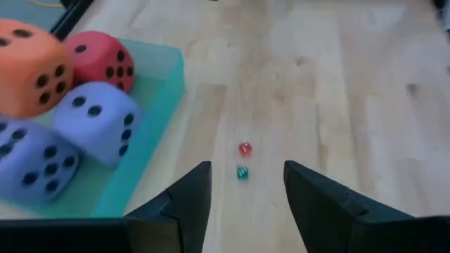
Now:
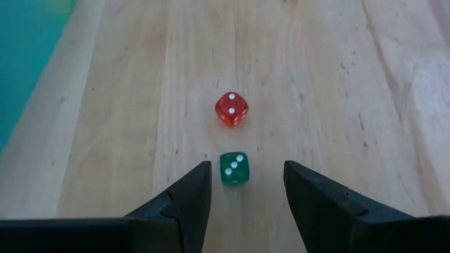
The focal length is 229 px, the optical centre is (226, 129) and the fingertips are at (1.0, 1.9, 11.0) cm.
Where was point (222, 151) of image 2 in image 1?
[238, 166]
